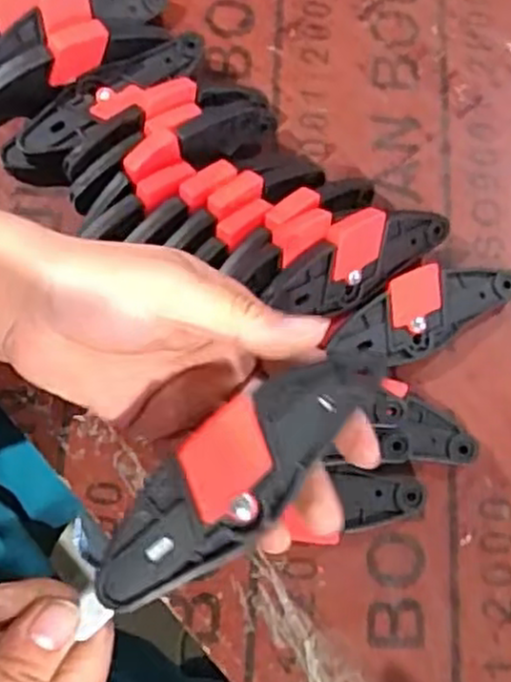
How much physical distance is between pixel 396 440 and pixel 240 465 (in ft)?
0.511

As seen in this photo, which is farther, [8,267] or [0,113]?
[0,113]

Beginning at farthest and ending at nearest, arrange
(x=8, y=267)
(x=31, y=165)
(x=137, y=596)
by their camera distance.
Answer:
(x=31, y=165) > (x=8, y=267) > (x=137, y=596)

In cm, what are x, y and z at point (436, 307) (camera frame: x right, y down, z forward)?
(10.6, -1.9, 43.6)

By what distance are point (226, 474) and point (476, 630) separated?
0.709 feet

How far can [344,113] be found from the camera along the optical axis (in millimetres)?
491

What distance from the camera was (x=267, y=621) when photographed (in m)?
0.400

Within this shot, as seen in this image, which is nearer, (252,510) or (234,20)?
(252,510)

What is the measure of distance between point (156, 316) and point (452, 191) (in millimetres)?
275

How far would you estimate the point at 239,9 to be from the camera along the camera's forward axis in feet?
1.690

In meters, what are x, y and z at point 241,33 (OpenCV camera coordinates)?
(-0.009, -0.206, 0.509)

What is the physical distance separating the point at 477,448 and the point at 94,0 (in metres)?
0.366

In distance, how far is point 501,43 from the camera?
0.506 meters

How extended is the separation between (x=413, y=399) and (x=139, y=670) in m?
0.242

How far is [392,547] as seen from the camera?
41.4cm

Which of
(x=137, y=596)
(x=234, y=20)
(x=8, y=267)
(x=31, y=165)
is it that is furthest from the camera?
(x=234, y=20)

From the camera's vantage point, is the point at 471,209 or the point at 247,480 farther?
the point at 471,209

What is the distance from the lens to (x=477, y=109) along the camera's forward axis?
49.3 cm

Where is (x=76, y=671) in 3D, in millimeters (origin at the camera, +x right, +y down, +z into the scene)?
(-60, 112, 254)

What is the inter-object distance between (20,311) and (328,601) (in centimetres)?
23.1

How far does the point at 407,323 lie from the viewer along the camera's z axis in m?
0.430

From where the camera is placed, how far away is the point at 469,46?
0.506 m

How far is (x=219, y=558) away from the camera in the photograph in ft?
0.878
